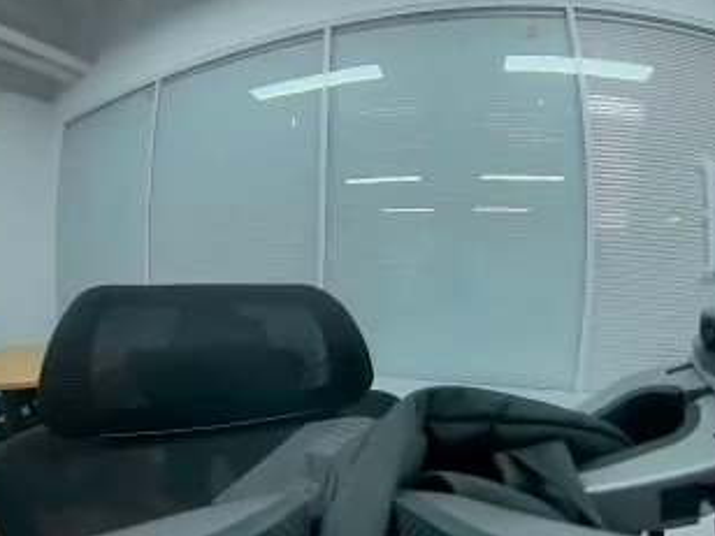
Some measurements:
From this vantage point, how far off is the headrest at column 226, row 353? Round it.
0.38 m
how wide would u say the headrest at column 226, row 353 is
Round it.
0.17 m
